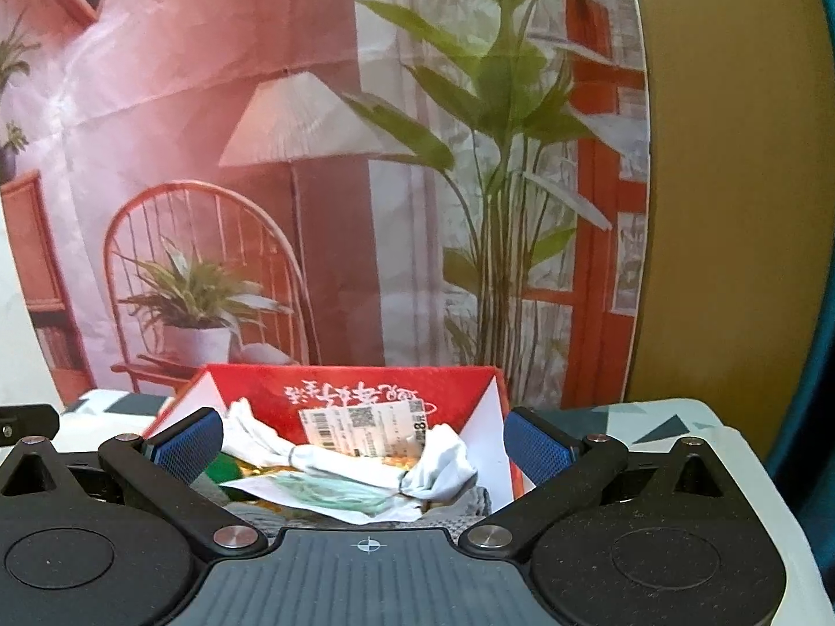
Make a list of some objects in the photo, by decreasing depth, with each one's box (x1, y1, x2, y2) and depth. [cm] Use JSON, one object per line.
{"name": "red cardboard box", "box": [145, 364, 523, 510], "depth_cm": 39.9}
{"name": "white cloth", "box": [223, 399, 476, 501], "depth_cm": 33.9}

